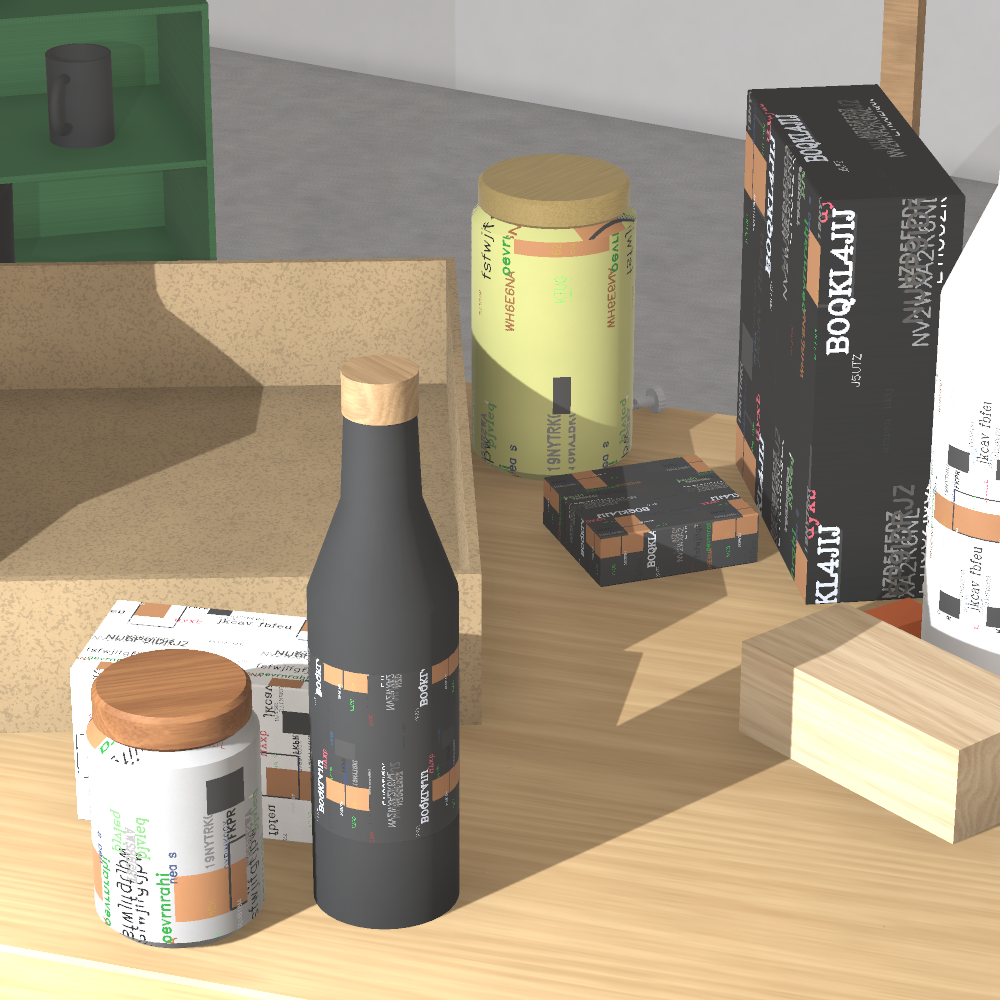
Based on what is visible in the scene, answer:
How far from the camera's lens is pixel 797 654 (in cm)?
152.6

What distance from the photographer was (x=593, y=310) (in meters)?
1.766

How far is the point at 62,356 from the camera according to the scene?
1.903 m

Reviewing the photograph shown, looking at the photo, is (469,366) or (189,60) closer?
(189,60)

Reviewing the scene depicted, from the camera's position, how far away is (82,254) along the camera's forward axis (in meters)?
3.819

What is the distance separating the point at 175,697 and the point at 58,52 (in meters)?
2.375

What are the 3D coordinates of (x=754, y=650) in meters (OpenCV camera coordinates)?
(0.112, 0.066, 1.532)

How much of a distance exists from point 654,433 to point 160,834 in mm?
573

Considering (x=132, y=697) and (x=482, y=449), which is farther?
(x=482, y=449)

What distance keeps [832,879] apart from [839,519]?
0.264m

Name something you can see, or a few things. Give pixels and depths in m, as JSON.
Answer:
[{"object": "block", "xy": [879, 716], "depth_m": 1.479}, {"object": "bolt", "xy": [651, 400], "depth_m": 1.883}]

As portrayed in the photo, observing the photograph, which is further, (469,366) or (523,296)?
(469,366)

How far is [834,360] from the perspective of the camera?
1621 millimetres

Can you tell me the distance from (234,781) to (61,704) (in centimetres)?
20.7

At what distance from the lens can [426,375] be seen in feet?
6.288

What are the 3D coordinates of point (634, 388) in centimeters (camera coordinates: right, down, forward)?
(16.8, -14.0, 435.7)

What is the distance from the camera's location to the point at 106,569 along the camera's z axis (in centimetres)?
170.1

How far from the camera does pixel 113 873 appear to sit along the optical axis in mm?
1377
